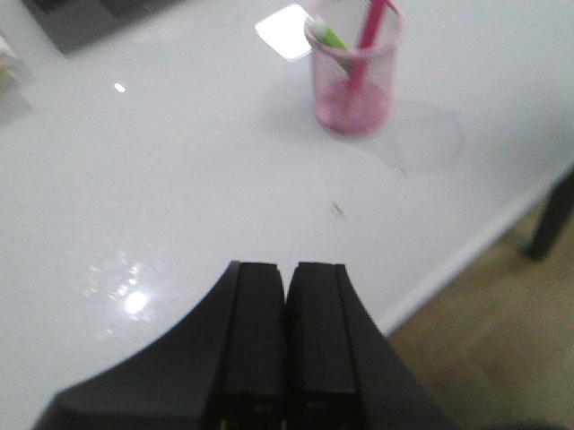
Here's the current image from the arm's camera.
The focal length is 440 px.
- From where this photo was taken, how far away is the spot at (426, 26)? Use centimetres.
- Approximately 53.3 centimetres.
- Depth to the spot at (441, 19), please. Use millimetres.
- Approximately 538 millimetres.
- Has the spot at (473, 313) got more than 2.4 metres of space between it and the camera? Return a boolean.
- False
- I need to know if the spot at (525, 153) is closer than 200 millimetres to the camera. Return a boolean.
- False
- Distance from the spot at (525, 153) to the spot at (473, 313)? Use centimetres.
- Approximately 78.6 centimetres.
